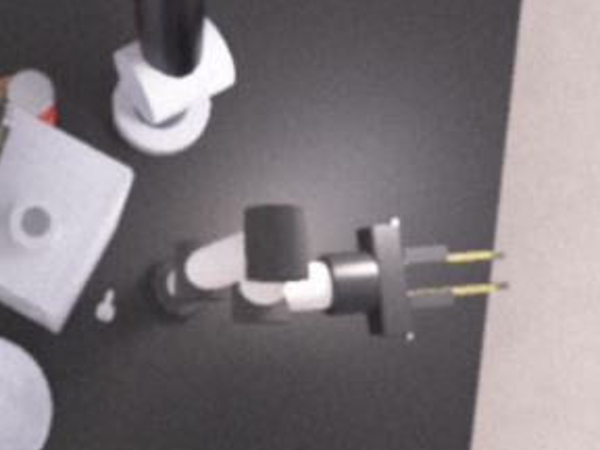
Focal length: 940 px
### Where along the depth axis is pixel (253, 290), counting from the camera? Answer in m. A rough figure will do. Format: JSON
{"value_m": 1.0}

### Please compute the straight-line distance between pixel (17, 409) and pixel (159, 144). Answer in m. A rough figure will do. Format: JSON
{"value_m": 0.4}

### How far away from the viewer does pixel (521, 105) sit? Answer in m. A rough figure will do. Format: JSON
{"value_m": 2.2}

### What distance separates pixel (32, 378) from the camera? Answer in m. A rough figure will do. Format: JSON
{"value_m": 1.2}

### how far away is pixel (17, 409) from the camera in this shot
Answer in m. A rough figure will do. Format: JSON
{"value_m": 1.2}

### Please tell me the depth of pixel (159, 144) as seen from the camera. Answer in m. A rough figure will do. Format: JSON
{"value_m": 1.3}

### Estimate how far from the lens pixel (13, 396) is. Answer in m. A rough figure will do. Format: JSON
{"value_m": 1.2}

### Distance from camera to pixel (32, 315): does it exceed 0.66m? Format: JSON
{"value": true}

